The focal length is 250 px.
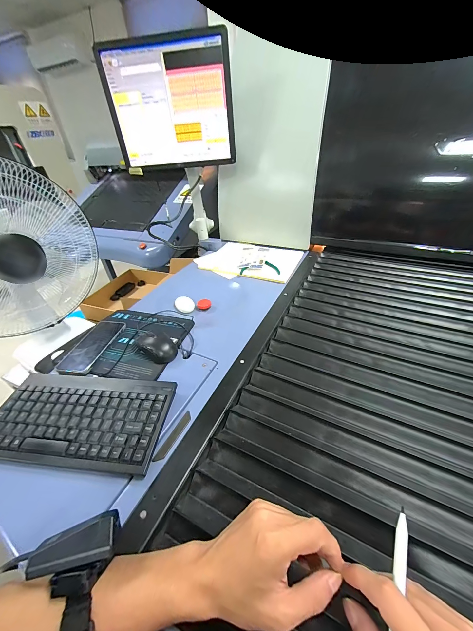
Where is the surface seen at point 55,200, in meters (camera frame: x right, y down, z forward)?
(-0.568, -0.359, 0.773)

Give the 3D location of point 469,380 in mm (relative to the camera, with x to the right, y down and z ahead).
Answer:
(424, 118, 449)

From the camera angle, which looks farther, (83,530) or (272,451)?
(272,451)

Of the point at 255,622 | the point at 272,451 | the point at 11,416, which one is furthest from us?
the point at 11,416

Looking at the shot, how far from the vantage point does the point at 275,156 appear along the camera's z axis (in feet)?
2.868

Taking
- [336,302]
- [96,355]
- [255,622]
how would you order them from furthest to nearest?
[336,302]
[96,355]
[255,622]

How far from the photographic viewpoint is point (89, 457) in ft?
1.144

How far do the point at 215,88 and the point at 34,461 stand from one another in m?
0.967

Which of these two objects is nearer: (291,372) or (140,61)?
(291,372)

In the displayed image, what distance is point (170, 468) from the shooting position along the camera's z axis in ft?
1.146

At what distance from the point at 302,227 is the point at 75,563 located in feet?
3.192

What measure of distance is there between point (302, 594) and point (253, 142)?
1.079m

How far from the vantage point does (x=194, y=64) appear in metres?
0.693

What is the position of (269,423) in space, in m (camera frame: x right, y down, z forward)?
(0.055, 0.177, 0.406)

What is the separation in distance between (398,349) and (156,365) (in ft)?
1.668

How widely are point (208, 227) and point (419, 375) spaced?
863mm

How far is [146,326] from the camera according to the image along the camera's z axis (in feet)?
2.023

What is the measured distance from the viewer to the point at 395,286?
72.0 cm

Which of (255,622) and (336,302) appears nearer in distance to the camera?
(255,622)

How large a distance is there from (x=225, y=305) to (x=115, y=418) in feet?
1.357

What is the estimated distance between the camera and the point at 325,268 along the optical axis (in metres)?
0.836

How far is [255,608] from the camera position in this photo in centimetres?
19.7

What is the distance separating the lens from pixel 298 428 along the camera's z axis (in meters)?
0.398
